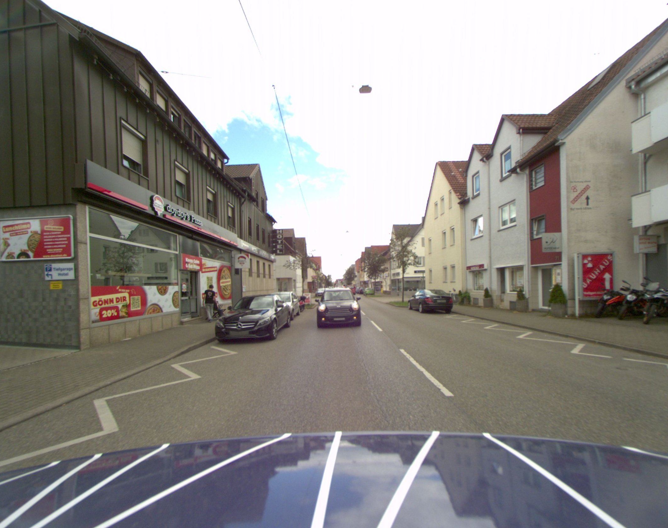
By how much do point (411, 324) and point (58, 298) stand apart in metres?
11.9

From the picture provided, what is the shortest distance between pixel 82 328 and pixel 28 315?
1.37m

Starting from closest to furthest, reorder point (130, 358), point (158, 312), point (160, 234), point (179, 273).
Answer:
point (130, 358), point (158, 312), point (160, 234), point (179, 273)

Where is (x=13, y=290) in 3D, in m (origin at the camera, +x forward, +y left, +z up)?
(7.42, 8.11, -0.70)

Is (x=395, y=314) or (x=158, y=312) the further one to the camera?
(x=395, y=314)

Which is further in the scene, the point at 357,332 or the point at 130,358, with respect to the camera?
the point at 357,332

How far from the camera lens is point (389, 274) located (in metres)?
51.0

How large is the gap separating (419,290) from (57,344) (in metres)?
38.6

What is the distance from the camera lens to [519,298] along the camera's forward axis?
1404 centimetres

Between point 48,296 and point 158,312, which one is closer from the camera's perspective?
point 48,296

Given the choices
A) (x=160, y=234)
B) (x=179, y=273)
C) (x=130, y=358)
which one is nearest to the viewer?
(x=130, y=358)

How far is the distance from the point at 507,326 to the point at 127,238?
15.6 metres

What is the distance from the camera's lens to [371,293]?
2018 inches

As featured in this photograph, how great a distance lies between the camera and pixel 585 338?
327 inches

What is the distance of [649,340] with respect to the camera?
7.44 meters

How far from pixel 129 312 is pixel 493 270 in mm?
18136

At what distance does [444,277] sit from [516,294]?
31.4 ft

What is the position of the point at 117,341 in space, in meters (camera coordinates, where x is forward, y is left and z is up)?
(8.38, 6.32, -2.28)

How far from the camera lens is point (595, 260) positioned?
11043 millimetres

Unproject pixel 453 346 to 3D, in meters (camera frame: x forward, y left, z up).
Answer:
(7.88, -3.38, -2.33)

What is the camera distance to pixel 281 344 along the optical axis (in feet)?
28.7

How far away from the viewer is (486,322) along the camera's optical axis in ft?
42.9

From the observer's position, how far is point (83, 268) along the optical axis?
7500mm
